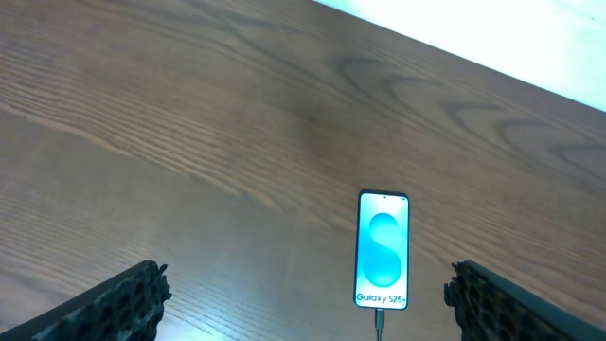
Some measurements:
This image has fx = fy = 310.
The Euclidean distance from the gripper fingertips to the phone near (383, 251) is 363 millimeters.
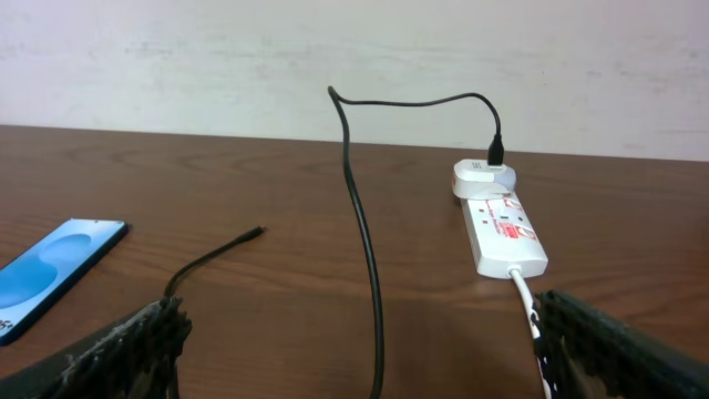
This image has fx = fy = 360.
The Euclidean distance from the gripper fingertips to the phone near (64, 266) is 367 millimeters.
